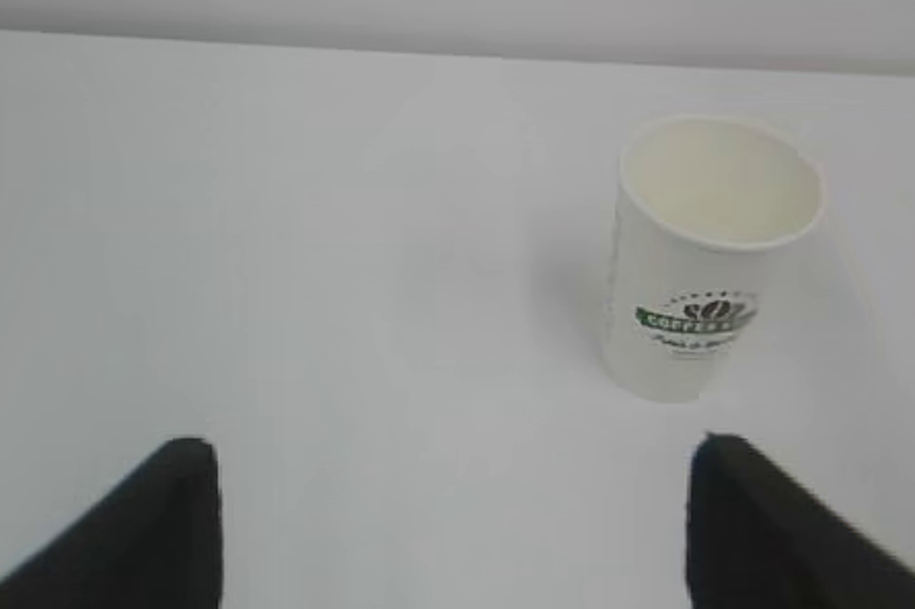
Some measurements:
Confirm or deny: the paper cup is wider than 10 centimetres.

No

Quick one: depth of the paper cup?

Approx. 48 centimetres

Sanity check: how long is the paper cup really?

Approx. 13 centimetres

